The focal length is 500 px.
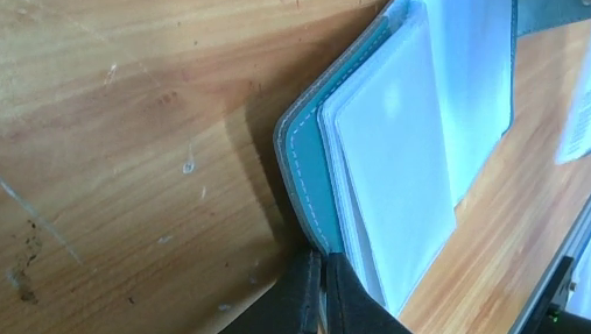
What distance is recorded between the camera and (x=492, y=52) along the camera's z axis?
0.210m

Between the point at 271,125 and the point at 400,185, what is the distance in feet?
0.175

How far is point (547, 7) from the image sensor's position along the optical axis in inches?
8.68

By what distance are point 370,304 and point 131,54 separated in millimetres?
66

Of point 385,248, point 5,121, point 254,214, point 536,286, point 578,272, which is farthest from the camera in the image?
point 578,272

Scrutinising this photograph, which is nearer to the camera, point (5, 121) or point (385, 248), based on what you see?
point (5, 121)

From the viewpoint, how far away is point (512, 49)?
0.228 m

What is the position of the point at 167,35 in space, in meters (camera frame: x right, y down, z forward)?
(-0.025, -0.026, 0.102)

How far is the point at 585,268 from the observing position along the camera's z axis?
0.613 meters

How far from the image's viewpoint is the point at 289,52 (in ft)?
0.424

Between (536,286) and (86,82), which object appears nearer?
(86,82)

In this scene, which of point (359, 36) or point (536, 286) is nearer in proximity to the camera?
point (359, 36)

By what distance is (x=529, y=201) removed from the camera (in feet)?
1.141

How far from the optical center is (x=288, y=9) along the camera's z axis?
126 millimetres

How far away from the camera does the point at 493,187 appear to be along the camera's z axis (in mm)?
278

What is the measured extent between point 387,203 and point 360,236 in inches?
0.60

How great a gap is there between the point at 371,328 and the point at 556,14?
0.646 feet

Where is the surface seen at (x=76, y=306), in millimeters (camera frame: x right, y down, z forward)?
(-42, 27, 98)

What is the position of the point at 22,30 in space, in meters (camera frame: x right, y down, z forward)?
(-0.042, -0.021, 0.082)

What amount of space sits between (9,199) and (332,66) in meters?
0.080

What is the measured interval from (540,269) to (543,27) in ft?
0.911

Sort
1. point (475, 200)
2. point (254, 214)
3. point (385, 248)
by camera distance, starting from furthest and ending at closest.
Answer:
point (475, 200) → point (385, 248) → point (254, 214)

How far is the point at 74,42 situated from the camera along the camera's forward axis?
0.089 meters
